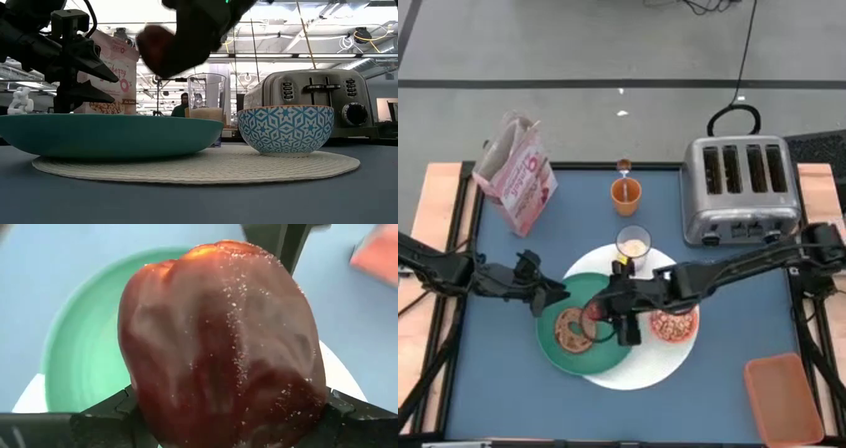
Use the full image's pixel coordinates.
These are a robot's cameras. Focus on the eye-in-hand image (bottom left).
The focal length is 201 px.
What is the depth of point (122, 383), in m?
0.205
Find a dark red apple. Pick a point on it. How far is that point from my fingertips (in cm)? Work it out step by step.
Where the fingertips would meet: at (219, 370), depth ≈ 10.9 cm
Dark red apple: at (221, 342), depth ≈ 5.9 cm
Ahead = object depth − fingertip depth = 5.9 − 10.9 = -5.0 cm
Right of the fingertips ≈ -0.4 cm
Down from the fingertips ≈ -1.7 cm
Total distance = √(ahead² + right² + down²) = √((-5.0)² + (-0.4)² + (-1.7)²) = 5.3 cm
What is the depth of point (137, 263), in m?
0.224
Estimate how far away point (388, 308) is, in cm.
28.2
